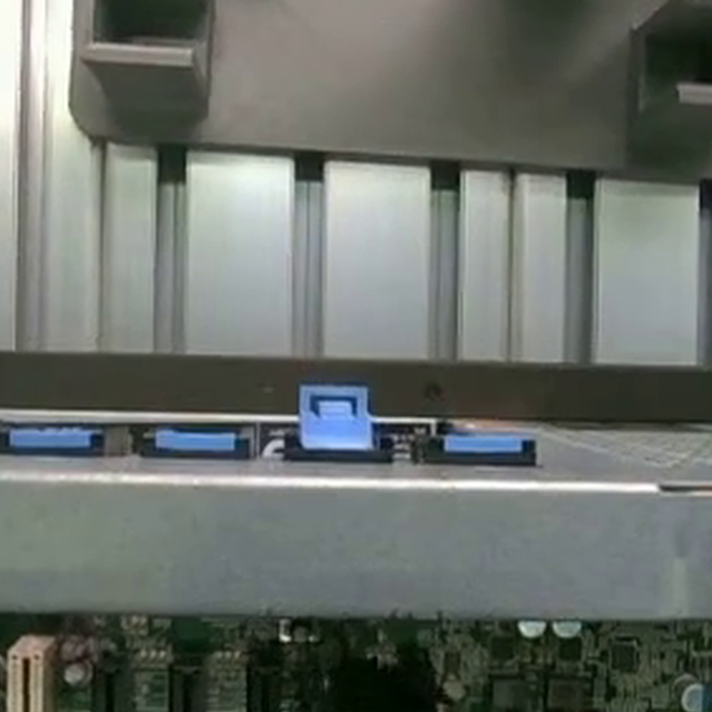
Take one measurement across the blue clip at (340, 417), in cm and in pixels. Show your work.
Real size ≈ 1.1 cm
Opposite edges: (300, 417), (371, 417)
Size in the image = 371 − 300 = 71 px
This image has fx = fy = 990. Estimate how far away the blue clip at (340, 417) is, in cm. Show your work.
Distance from the camera = focal length × real size / size in the image = 990 × 1.1 / 71 = 15.3 cm
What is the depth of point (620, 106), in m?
0.287
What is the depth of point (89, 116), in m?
0.278
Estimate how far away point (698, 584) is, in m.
0.120
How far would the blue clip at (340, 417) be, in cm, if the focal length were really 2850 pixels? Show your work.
Distance from the camera = focal length × real size / size in the image = 2850 × 1.1 / 71 = 44.2 cm
